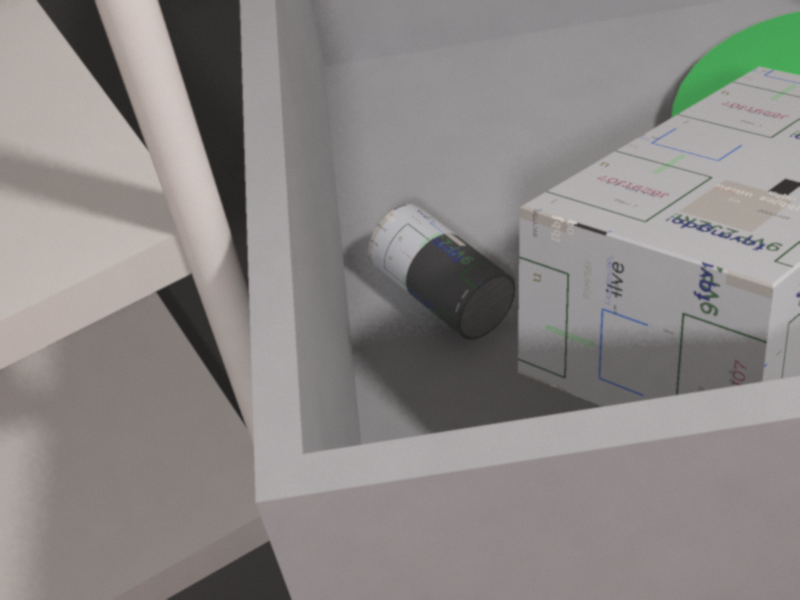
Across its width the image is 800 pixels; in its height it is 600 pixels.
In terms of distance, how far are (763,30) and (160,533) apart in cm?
38.5

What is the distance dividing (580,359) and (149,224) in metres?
0.153

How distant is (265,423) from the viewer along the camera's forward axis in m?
0.354

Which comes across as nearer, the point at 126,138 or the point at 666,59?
the point at 126,138

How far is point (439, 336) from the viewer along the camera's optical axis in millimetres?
586

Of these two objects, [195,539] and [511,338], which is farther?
[511,338]

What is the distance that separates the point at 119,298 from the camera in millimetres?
414

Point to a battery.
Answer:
(442, 271)

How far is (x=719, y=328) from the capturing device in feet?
1.373

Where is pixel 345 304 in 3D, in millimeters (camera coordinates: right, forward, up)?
(-24, 591, -2)

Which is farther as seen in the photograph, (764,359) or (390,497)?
(764,359)

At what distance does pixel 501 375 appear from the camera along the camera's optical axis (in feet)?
1.862

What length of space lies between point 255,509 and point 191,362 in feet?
0.275

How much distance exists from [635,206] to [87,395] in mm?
254

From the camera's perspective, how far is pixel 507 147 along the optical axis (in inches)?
26.03

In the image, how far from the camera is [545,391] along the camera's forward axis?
1.834ft

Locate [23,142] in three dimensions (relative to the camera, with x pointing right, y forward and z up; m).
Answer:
(-0.125, 0.449, 0.052)

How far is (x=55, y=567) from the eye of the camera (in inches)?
20.33
